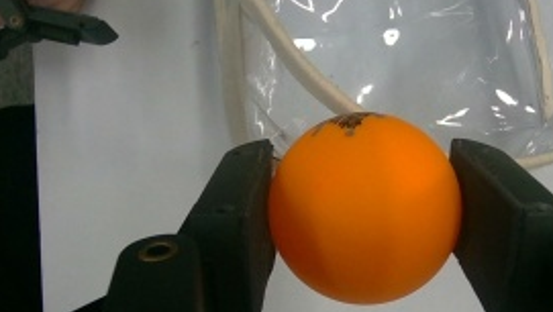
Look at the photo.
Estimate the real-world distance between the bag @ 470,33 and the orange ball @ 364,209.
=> From the bag @ 470,33 to the orange ball @ 364,209 it is 303 millimetres.
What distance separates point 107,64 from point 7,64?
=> A straight line from point 107,64 to point 7,64 would be 913 millimetres long.
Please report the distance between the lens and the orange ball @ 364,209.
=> The distance from the camera to the orange ball @ 364,209 is 86 millimetres.
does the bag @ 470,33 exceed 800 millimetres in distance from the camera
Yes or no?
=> no
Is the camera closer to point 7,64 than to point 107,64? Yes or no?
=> no
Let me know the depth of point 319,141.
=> Point 319,141 lies at roughly 96 millimetres from the camera.
